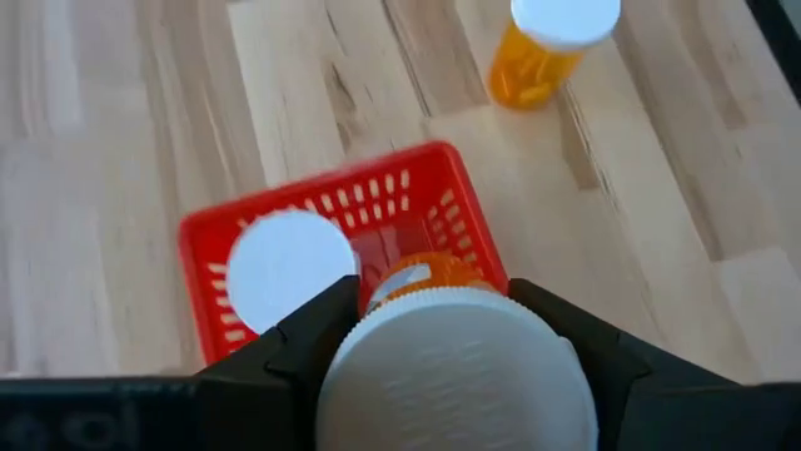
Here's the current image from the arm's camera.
Where does the bottle near (557, 26) sit laterally compared with the fingertips?
A. right by 56 millimeters
B. left by 56 millimeters
A.
How do I get my jaws over to the red basket near (398, 201)? Need all three directions.
left by 13 millimeters, then up by 2 millimeters, then forward by 90 millimeters
wrist view, fingers at the bottle near (557, 26), up or down?
A. up
B. down
A.
